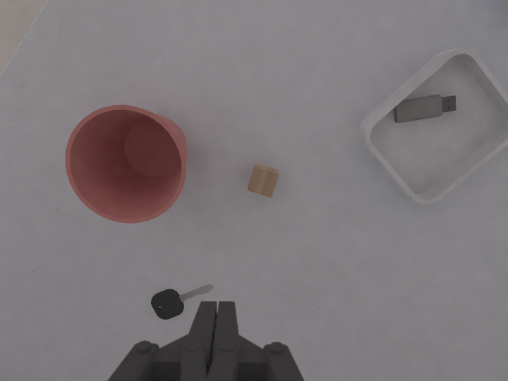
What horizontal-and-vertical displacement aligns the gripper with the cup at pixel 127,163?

left: 9.0 centimetres; up: 2.3 centimetres

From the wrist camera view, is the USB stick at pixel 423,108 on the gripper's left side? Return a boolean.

false

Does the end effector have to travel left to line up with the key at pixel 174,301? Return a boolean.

true

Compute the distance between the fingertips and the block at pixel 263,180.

18.6 centimetres

